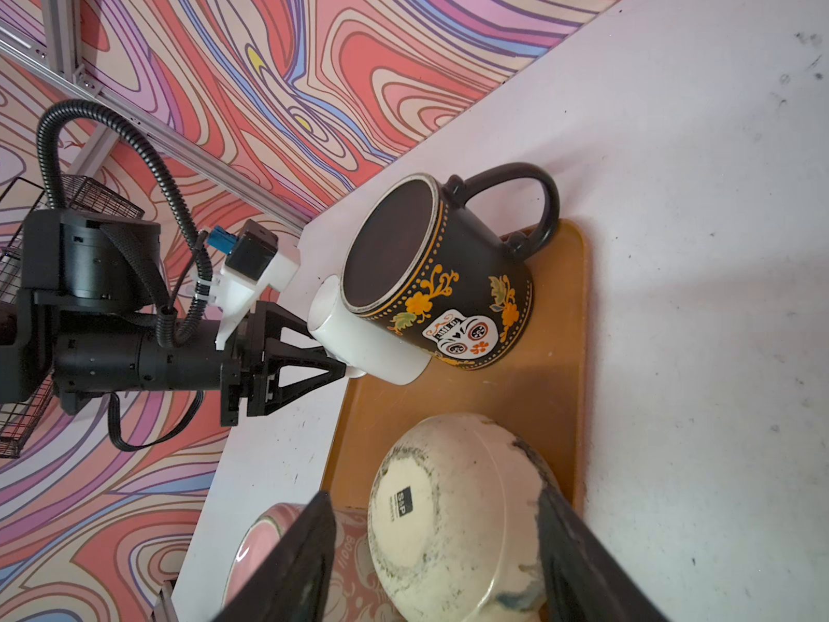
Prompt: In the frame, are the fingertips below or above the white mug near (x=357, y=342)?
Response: The fingertips appear below the white mug near (x=357, y=342) in the frame.

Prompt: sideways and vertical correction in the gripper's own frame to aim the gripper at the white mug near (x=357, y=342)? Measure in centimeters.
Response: In the gripper frame, pointing the fingers straight at the white mug near (x=357, y=342) calls for a shift of 5.6 cm to the left and 6.5 cm down.

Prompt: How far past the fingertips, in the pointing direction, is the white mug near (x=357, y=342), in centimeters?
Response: 18.6 cm from the fingertips.

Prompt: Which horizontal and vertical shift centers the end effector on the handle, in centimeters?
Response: Move the gripper 7.9 cm to the right and 0.9 cm up.

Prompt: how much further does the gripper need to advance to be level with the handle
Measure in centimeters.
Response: 19.8 cm.

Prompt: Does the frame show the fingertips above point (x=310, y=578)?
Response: Yes.

